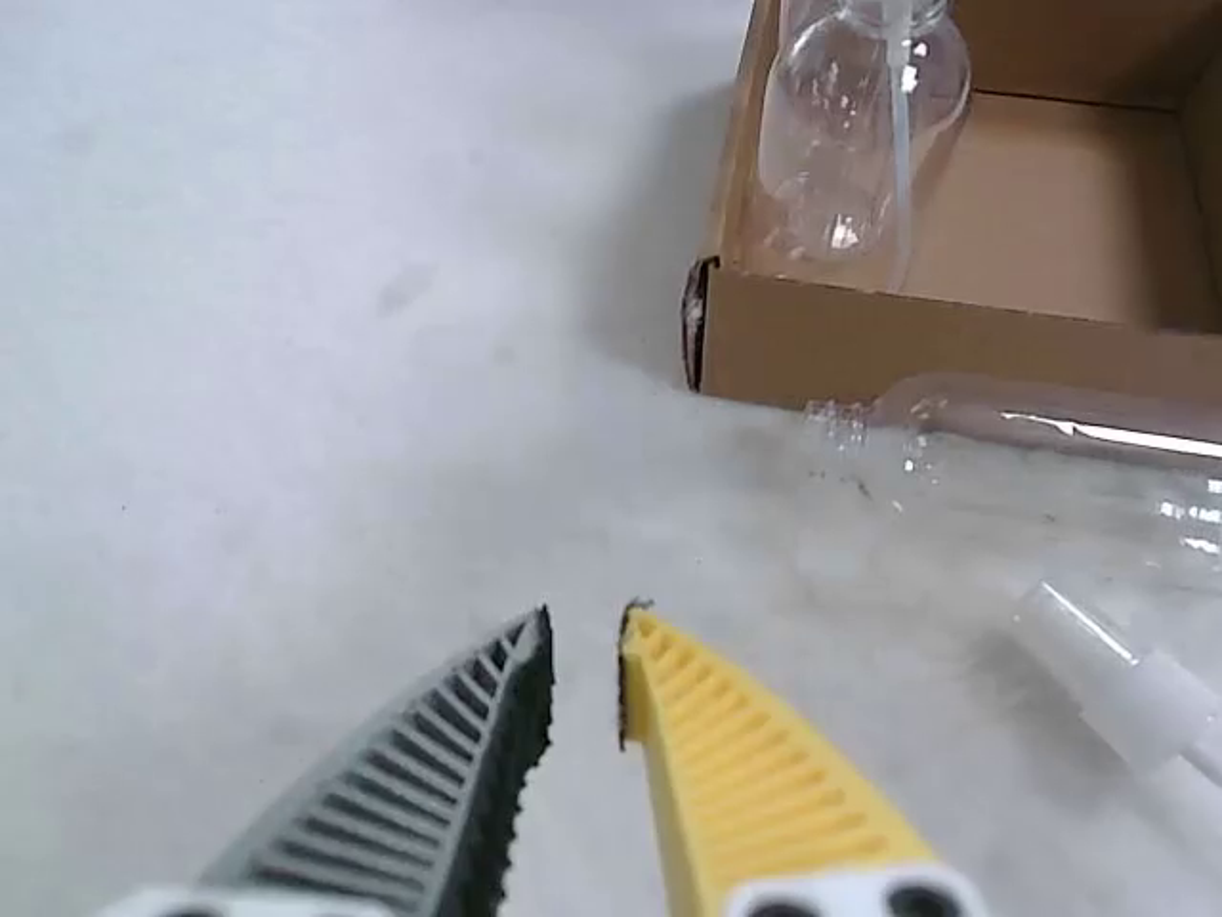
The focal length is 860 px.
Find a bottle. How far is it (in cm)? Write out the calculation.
Location: (1020, 457)
Edge pixels: (1009, 534), (1031, 385)
Span in pixels = √((1031 − 1009)² + (534 − 385)²) = 151 px
True span ≈ 4.2 cm
Depth = focal length × true span / span in pixels = 860 × 4.2 / 151 = 23.9 cm
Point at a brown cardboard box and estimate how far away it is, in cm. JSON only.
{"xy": [1066, 262], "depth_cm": 29.1}
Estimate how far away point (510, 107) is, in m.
0.351
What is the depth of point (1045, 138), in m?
0.317
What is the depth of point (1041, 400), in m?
0.244
